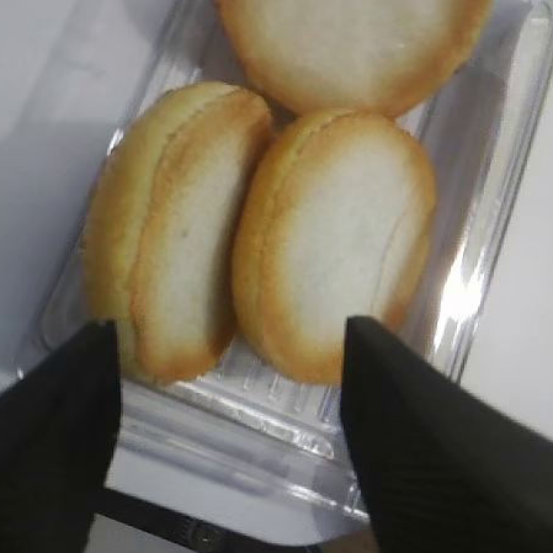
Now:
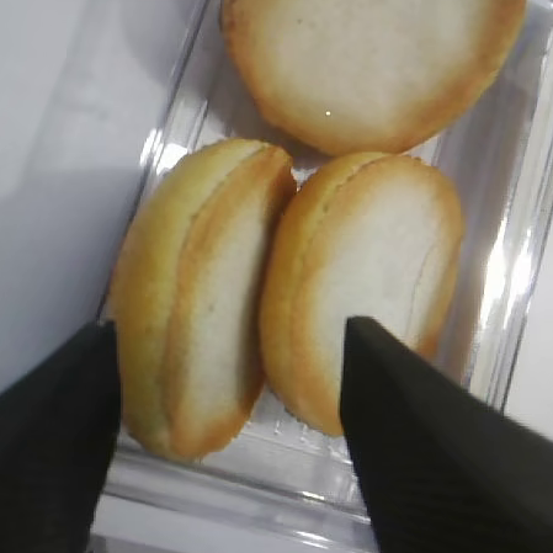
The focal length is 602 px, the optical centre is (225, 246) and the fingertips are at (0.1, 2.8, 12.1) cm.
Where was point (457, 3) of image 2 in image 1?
out of view
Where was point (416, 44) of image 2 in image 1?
[394, 17]
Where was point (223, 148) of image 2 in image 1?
[203, 85]
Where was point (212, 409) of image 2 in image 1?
[180, 335]
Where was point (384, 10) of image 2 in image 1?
out of view
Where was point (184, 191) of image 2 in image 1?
[162, 114]
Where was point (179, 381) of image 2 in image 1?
[147, 294]
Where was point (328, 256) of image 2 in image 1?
[300, 199]
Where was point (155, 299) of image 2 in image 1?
[129, 208]
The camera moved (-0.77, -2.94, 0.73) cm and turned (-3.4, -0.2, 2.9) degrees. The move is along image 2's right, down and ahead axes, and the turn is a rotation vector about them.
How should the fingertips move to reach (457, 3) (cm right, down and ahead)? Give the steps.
In image 1: out of view, so can't triangulate
Depth ≈ 19.6 cm
Right of the camera = (x - centre x) × depth / focal length = (457 - 225) × 19.6 / 602 = 7.6 cm
Down from the camera = (y - centre y) × depth / focal length = (3 - 246) × 19.6 / 602 = -7.9 cm
From the fingertips = (right, down, depth) - fingertips = (7.6, -7.9, 19.6) - (0.1, 2.8, 12.1) = (7.5, -10.7, 7.5) cm
Would the fingertips close on that exact spot? no
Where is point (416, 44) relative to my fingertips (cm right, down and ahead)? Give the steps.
In image 1: (394, 17)
Lens distortion: small
Corrected for the turn = (394, 17) rotated by (3.4, 0.2, -2.9) degrees = (388, -34)
Shift in y = -34 - 44 = -78 px
Pixels from centre = -34 - 246 = -280 px
Depth = (focal length × move down - pixels from centre × move ahead) / shift = (602 × (-2.94) - (-280) × 0.73) / (-78) = (-1769.88 - (-204.4)) / (-78) = -1565.48 / (-78) = 20.1 cm
Right of the camera = (x - centre x) × depth / focal length = (416 - 225) × 20.1 / 602 = 6.4 cm
Down from the camera = (y - centre y) × depth / focal length = (44 - 246) × 20.1 / 602 = -6.7 cm
From the fingertips = (right, down, depth) - fingertips = (6.4, -6.7, 20.1) - (0.1, 2.8, 12.1) = (6.3, -9.5, 8.0) cm
Would the fingertips close on that exact spot? no
